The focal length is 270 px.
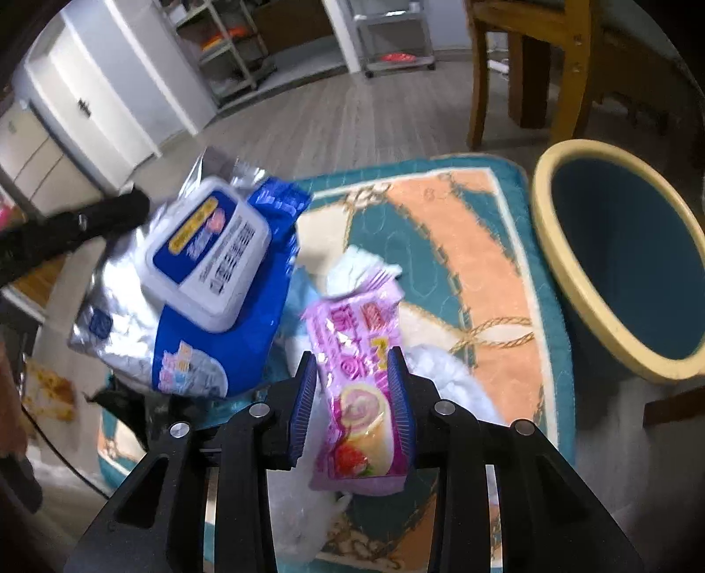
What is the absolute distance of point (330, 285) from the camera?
0.677 ft

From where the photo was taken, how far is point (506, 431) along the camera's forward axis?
0.066 m

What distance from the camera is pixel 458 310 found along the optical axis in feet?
0.586

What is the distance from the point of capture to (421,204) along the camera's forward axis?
0.229 meters

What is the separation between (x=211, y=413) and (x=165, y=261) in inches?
4.37

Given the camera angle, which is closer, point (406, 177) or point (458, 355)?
point (458, 355)

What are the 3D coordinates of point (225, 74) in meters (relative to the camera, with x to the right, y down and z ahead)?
(-1.052, -1.785, 1.514)

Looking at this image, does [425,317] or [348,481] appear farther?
[425,317]

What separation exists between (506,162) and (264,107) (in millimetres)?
1429

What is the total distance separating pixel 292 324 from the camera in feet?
0.576

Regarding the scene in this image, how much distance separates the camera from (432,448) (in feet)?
0.204

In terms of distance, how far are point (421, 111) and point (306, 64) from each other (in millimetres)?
1553

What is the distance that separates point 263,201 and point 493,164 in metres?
0.223

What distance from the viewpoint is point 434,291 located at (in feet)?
0.625

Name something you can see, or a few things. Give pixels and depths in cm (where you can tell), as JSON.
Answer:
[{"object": "cushion", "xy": [441, 221], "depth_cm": 21.5}, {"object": "pink snack wrapper", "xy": [359, 375], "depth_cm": 12.7}, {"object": "bin", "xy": [626, 260]}]

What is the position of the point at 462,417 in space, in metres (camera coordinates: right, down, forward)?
(0.032, 0.037, 0.069)

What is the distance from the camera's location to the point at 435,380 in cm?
14.1

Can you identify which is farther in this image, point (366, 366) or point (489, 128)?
point (489, 128)
